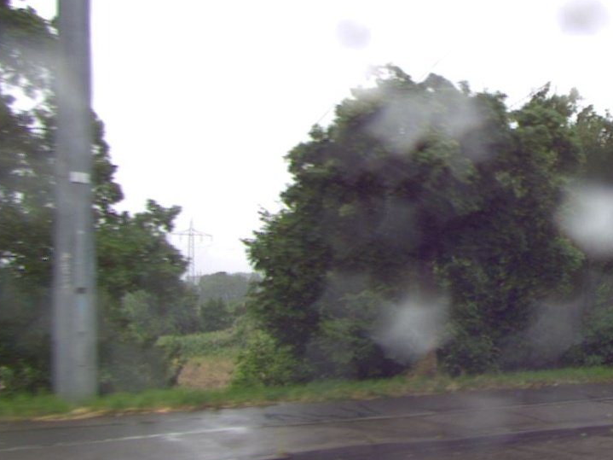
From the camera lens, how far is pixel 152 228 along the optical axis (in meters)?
15.6

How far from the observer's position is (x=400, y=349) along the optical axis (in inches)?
733

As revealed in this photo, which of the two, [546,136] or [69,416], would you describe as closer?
[69,416]

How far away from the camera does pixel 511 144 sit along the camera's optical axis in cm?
1297

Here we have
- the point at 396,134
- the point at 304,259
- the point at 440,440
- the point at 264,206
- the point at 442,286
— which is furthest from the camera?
the point at 264,206

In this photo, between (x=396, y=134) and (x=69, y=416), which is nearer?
(x=69, y=416)

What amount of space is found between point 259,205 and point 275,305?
2241 mm

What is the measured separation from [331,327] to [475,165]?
5845mm

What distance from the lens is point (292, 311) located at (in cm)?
1928

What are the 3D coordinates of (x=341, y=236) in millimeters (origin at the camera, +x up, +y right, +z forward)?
(-105, 601, 14220)

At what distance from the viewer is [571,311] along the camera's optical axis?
20.1 meters

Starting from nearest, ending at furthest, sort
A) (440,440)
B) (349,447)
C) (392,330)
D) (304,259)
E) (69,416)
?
(349,447)
(440,440)
(69,416)
(304,259)
(392,330)

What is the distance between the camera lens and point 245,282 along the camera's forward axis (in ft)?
68.9

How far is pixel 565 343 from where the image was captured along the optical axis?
2027 cm

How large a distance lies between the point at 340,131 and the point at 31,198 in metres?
4.89

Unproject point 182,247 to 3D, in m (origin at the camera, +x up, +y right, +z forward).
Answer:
(-0.32, -2.02, 15.01)

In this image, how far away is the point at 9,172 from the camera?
14.1 meters

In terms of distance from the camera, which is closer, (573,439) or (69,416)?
(573,439)

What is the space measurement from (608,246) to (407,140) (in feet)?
33.4

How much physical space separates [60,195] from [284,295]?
31.7 ft

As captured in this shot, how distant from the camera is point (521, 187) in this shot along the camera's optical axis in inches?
601

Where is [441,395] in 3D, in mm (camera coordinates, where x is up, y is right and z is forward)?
(-2414, 2035, 12669)

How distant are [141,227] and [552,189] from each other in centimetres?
718
